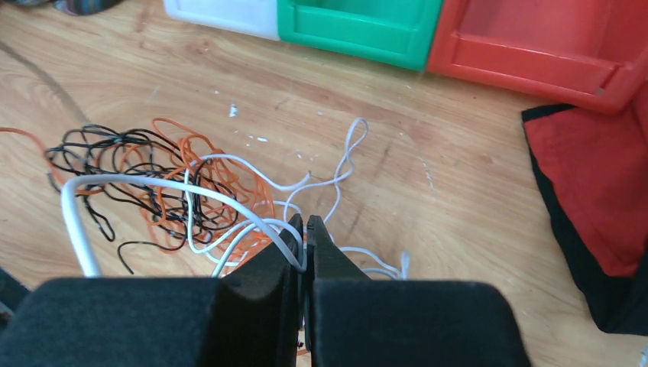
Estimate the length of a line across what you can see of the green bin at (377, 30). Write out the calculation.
Physical size ≈ 11.8 cm
Opposite edges: (280, 35), (432, 35)
Size in the image = 432 − 280 = 152 px
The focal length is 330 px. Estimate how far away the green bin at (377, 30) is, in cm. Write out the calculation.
Distance from the camera = focal length × physical size / size in the image = 330 × 11.8 / 152 = 25.6 cm
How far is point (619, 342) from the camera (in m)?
0.194
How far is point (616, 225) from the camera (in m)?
0.195
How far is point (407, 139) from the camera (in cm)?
25.3
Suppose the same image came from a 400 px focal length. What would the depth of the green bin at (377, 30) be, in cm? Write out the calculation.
Distance from the camera = focal length × physical size / size in the image = 400 × 11.8 / 152 = 31.1 cm
